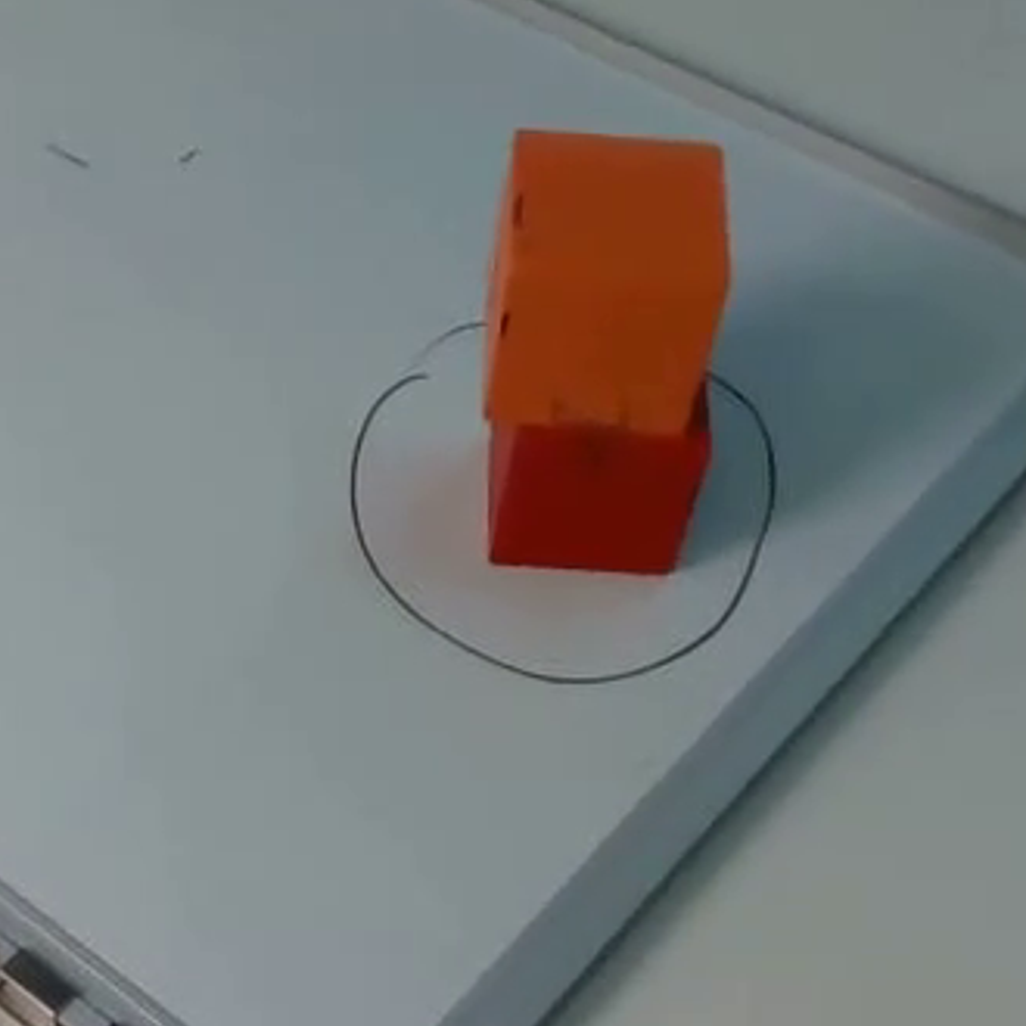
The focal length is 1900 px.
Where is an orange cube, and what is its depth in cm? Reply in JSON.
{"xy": [607, 290], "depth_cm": 43.3}
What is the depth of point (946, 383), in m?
0.557
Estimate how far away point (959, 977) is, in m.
0.441
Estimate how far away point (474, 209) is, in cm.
60.2
